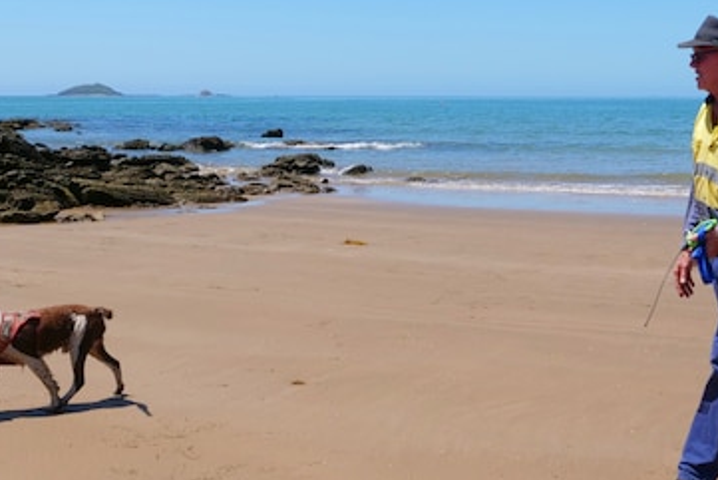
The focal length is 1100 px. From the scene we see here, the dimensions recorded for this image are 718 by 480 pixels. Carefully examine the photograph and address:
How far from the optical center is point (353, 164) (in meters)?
37.5

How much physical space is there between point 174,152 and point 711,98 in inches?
1624

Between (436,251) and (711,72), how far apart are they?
9.51 meters

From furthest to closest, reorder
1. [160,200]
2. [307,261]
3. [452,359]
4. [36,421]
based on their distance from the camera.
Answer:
[160,200], [307,261], [452,359], [36,421]

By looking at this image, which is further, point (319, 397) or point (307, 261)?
point (307, 261)

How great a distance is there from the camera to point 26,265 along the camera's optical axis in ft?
42.0

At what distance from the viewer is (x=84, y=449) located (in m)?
5.74

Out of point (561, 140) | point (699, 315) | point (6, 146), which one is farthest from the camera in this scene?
point (561, 140)

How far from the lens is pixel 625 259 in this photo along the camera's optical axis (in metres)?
13.5

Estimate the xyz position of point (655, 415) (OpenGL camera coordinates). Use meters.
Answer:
(1.69, -0.99, -6.30)

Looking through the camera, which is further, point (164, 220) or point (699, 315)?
point (164, 220)

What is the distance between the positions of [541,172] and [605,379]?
84.0 feet

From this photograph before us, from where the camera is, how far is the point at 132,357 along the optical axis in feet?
25.7

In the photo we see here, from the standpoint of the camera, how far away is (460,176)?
31659 mm

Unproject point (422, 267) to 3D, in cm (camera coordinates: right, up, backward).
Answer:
(72, -31, -1250)

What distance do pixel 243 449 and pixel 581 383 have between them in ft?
7.93

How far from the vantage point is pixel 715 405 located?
15.4ft

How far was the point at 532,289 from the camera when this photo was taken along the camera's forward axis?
11017 millimetres

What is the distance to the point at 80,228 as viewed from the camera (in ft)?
55.5

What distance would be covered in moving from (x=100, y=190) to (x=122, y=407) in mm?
15047

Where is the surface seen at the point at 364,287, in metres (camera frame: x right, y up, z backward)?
(0.06, -0.47, -10.97)

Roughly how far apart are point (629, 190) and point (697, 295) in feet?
52.5

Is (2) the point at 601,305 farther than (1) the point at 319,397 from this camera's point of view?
Yes
